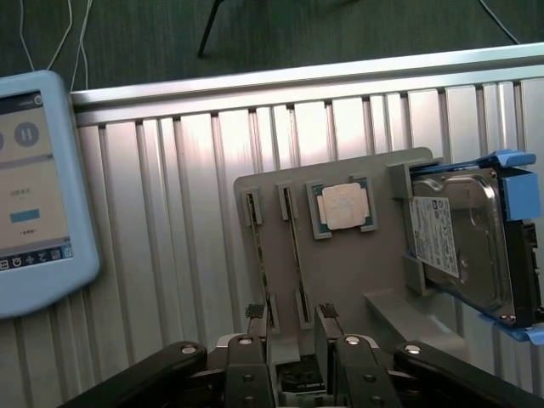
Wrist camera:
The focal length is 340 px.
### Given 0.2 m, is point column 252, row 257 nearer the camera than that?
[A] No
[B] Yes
A

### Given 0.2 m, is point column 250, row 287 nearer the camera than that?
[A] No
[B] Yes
A

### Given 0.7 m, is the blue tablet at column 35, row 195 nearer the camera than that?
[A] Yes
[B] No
A

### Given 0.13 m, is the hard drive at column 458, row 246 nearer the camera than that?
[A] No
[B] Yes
A

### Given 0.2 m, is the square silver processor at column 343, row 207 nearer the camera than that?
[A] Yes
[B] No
B

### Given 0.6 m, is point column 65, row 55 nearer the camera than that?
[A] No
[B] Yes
A

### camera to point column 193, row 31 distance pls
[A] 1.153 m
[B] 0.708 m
A

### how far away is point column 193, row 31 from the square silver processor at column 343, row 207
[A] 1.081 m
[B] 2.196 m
A

